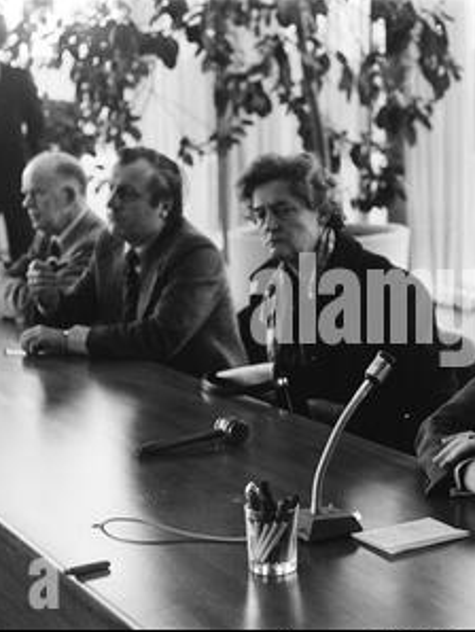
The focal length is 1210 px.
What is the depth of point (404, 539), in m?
1.807
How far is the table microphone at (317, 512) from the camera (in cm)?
182.2
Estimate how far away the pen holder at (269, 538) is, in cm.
163.7
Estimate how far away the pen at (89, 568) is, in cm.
166.5
